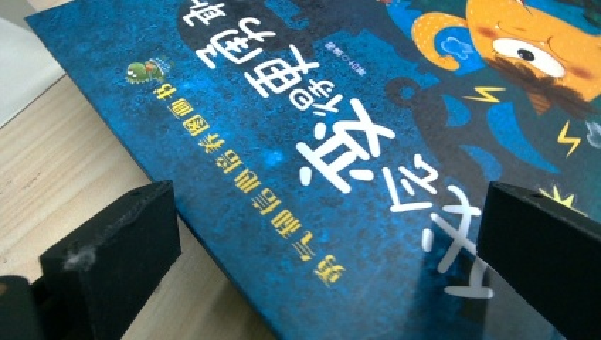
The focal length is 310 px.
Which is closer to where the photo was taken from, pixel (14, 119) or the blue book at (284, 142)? The blue book at (284, 142) is closer to the camera.
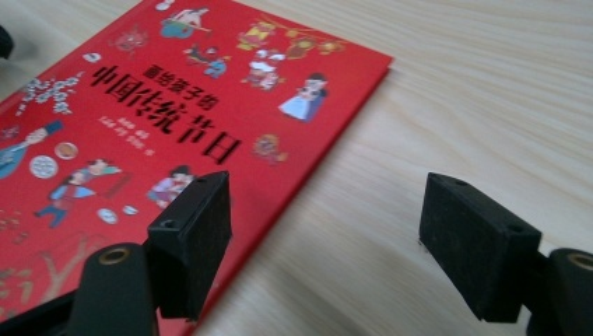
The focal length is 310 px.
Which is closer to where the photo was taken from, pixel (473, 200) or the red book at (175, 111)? Pixel (473, 200) is closer to the camera.
